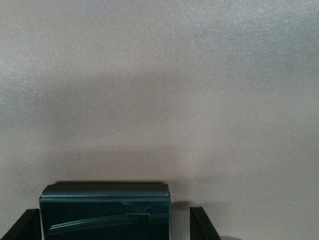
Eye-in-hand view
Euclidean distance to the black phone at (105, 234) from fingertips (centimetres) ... 3.2
